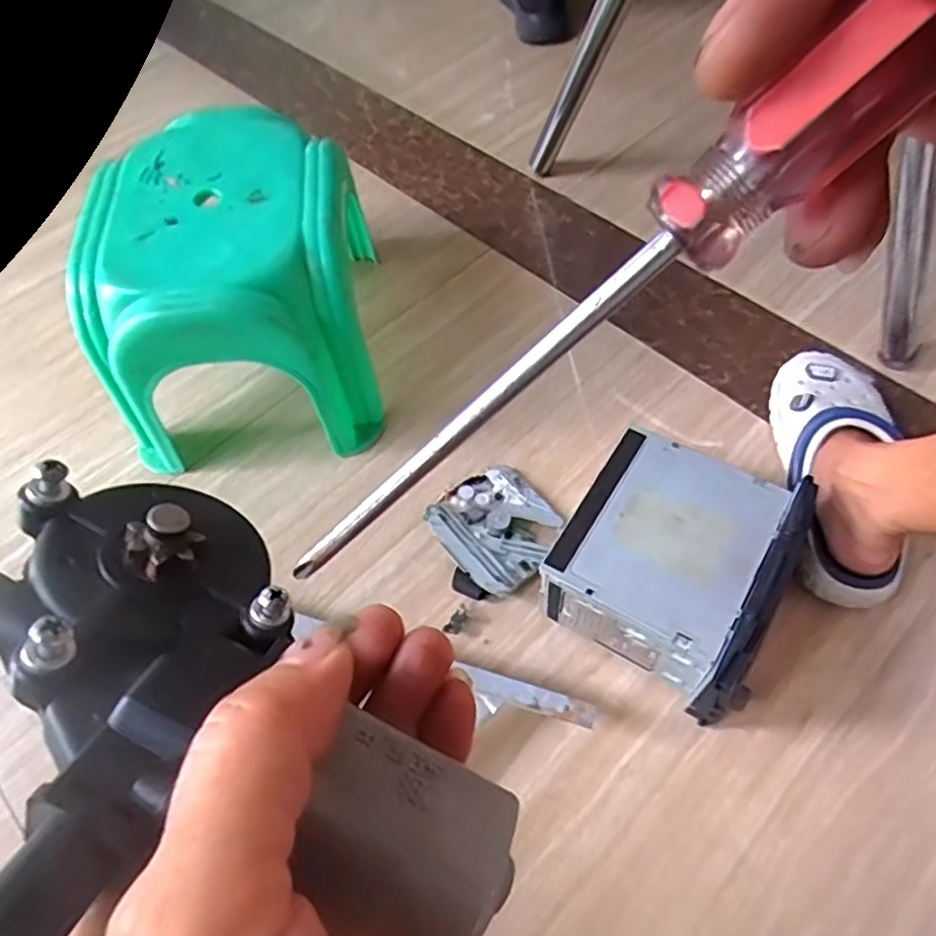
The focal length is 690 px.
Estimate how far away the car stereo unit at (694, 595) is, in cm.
62.6
